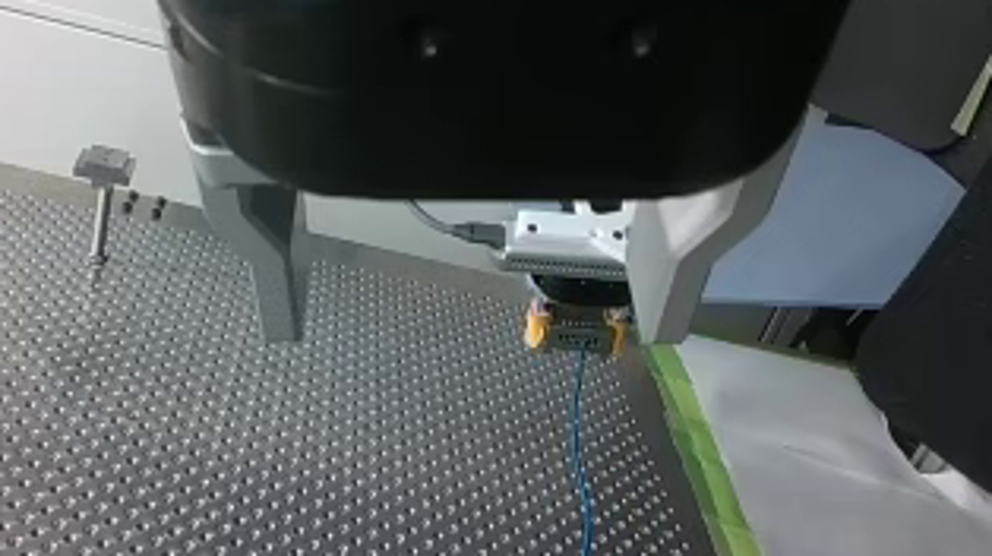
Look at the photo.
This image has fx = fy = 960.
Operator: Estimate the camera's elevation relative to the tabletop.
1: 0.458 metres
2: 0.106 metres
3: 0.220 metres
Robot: 1: 0.458 metres
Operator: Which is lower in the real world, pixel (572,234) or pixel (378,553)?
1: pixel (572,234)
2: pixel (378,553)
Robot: 2: pixel (378,553)
